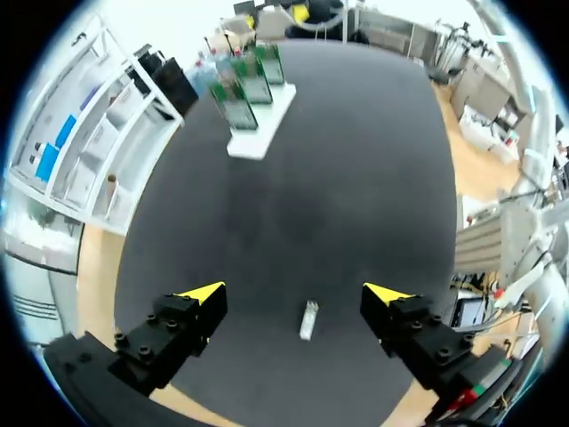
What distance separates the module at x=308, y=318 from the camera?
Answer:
roughly 231mm
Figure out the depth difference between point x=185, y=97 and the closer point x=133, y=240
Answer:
roughly 1002mm
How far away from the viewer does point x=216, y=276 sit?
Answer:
roughly 274mm
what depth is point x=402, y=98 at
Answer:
roughly 346mm
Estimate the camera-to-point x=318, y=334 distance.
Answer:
roughly 229mm
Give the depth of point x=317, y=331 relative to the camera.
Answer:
roughly 231mm
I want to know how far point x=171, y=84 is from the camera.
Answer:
roughly 1097mm
